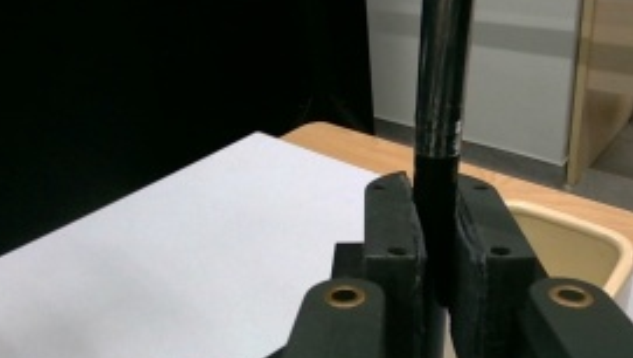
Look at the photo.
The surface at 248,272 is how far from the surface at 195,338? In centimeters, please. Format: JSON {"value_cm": 7.3}
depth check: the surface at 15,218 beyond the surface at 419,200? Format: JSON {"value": true}
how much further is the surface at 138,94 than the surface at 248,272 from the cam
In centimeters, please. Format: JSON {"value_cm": 80.8}
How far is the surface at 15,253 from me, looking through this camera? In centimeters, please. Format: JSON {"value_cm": 51.1}
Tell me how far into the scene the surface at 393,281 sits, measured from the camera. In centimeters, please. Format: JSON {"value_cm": 7.6}
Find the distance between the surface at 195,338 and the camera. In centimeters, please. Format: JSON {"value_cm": 37.6}
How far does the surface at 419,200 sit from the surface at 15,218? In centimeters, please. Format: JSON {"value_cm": 121.5}
